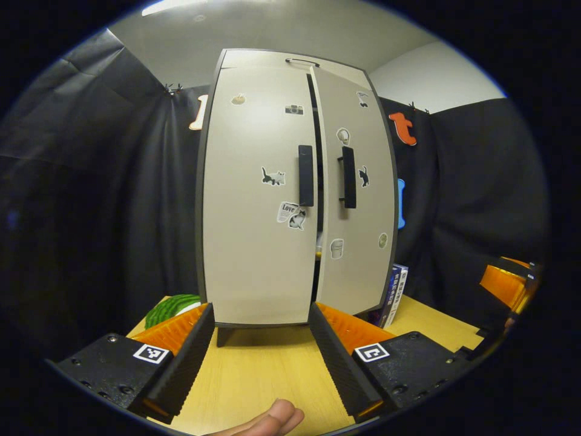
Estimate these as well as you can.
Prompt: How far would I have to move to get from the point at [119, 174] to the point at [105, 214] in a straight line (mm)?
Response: Approx. 210 millimeters

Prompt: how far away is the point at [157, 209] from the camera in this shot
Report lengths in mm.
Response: Approx. 823 millimeters

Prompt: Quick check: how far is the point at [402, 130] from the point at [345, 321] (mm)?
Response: Approx. 1284 millimeters

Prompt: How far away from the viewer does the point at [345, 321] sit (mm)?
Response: Approx. 111 millimeters

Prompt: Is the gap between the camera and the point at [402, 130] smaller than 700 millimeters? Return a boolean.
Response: False

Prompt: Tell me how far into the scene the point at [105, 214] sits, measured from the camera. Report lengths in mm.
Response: Approx. 476 millimeters

